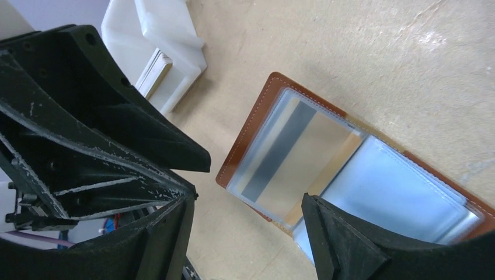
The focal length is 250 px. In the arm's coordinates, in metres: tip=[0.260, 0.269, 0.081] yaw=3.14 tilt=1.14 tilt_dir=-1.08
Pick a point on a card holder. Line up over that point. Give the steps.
Card holder: pixel (306, 150)
Where the gripper would land: (292, 185)
Gap right in the image: about 0.014 m
Gap up in the image: about 0.024 m
Image right, in the arm's axes = (cos(yaw), sin(yaw)) = (cos(3.14), sin(3.14)) = (-1.000, 0.002)
Image up, in the arm's axes = (-sin(yaw), cos(yaw)) = (-0.002, -1.000)
Move = gap right * image right + gap up * image up = 0.014 * (-1.000, 0.002) + 0.024 * (-0.002, -1.000) = (-0.014, -0.024) m
Target = tip + move = (0.260, 0.269) + (-0.014, -0.024) = (0.246, 0.245) m
Distance to move = sqrt((-0.014)^2 + (-0.024)^2) = 0.028 m
Lined up before moving (within 0.02 m)? 0.028 >= 0.02, so no
